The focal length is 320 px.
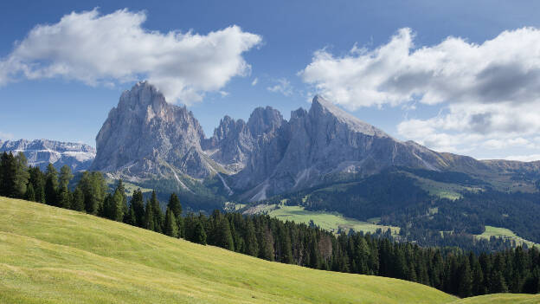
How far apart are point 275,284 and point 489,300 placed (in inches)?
1538

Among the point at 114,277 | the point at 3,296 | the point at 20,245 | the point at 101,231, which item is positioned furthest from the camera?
the point at 101,231

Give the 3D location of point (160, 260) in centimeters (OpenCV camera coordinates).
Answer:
(-1885, 1862, 5506)

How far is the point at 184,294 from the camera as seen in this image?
3180cm

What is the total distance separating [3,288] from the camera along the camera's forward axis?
22922mm

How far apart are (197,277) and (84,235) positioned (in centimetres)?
2174

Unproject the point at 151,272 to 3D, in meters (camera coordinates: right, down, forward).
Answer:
(-16.61, 16.91, 44.97)

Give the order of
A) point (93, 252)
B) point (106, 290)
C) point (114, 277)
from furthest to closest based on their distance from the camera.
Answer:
1. point (93, 252)
2. point (114, 277)
3. point (106, 290)

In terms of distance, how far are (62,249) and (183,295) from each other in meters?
23.5

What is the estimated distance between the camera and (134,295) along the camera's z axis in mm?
27766

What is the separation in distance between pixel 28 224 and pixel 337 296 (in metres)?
57.4

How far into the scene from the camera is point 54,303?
71.1ft

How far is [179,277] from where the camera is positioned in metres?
47.0

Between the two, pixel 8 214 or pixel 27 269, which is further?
pixel 8 214

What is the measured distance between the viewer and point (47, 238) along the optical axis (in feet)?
167

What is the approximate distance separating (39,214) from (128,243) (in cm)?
2018

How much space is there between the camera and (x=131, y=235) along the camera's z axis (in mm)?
65312

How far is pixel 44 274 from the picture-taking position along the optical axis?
2845cm

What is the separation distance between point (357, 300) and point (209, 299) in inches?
1701

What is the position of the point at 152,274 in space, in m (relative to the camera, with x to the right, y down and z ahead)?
(-16.05, 16.70, 43.78)

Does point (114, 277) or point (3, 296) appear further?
point (114, 277)

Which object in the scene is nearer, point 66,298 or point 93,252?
point 66,298

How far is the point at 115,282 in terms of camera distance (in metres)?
30.8
